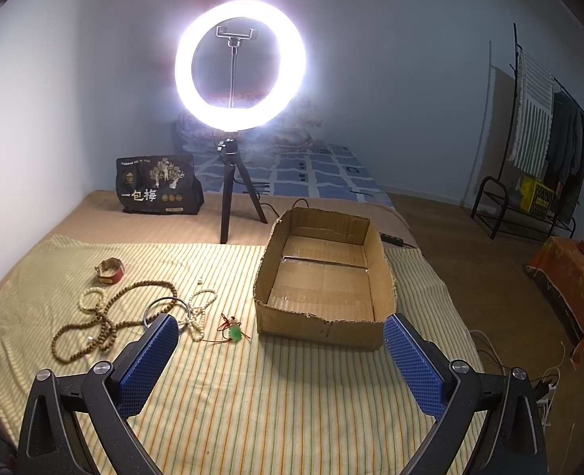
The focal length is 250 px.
Check whether the distance from the camera to point (412, 250) exceeds 0.3 metres. Reply YES or NO.
YES
Find the distance between point (400, 135) and the camera.
1.550 metres
What's the camera's distance to point (315, 115)?
1.100 metres
Point (442, 208) or point (232, 177), which one's closer?
Point (232, 177)
Point (197, 111) is further than point (329, 409) by how much?
0.191 metres
